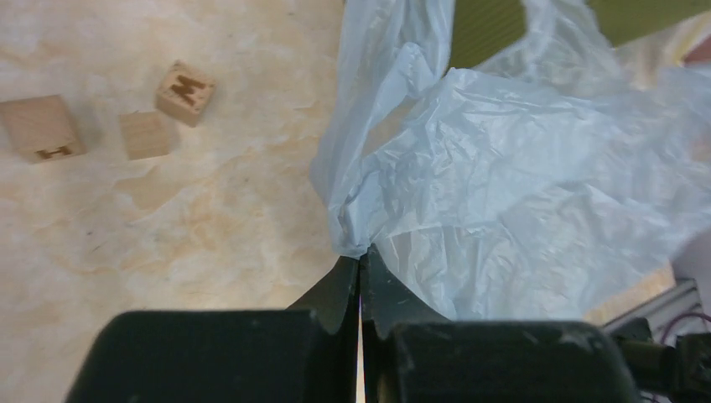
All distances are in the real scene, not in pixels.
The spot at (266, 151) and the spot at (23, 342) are 19.7 cm apart.
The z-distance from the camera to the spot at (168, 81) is 24.7 cm.
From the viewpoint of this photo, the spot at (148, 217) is 25.5 cm away.
